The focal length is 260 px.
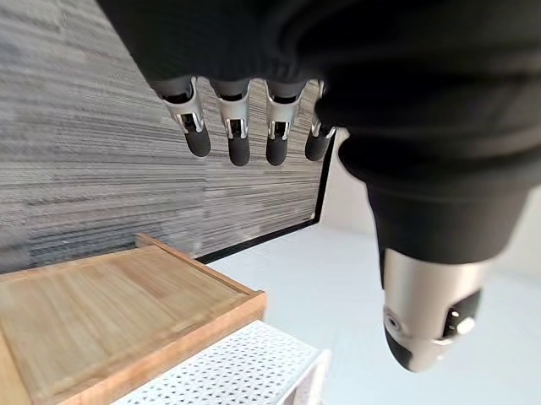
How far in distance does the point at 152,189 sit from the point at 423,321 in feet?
2.445

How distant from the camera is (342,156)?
2.97 inches

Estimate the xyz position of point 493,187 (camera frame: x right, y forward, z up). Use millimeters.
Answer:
(43, 53, 6)

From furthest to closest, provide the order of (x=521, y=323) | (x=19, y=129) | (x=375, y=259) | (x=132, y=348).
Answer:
(x=375, y=259), (x=521, y=323), (x=19, y=129), (x=132, y=348)

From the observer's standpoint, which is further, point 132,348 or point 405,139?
point 132,348

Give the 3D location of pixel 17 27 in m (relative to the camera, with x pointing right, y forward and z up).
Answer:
(-0.459, 0.454, 0.334)

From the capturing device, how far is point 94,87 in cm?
56.8

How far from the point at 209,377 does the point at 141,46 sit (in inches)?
14.23

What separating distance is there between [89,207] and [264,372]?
53.4 cm

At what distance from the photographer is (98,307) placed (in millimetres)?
385

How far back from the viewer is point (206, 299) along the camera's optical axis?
1.409 ft

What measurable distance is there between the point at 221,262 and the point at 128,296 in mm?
482

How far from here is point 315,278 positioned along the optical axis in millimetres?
848

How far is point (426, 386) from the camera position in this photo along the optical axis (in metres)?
0.477

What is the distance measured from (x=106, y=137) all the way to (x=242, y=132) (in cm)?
59.1

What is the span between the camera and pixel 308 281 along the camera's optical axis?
82.0cm

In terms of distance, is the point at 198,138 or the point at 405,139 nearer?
the point at 405,139

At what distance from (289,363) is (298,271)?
1.671 feet

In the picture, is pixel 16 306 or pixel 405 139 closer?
pixel 405 139

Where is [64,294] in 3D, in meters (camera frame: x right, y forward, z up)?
(-0.328, 0.408, -0.122)

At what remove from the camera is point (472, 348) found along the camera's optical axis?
58.3 centimetres

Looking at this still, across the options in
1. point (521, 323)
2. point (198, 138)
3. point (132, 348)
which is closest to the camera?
point (198, 138)

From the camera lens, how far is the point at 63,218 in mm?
569
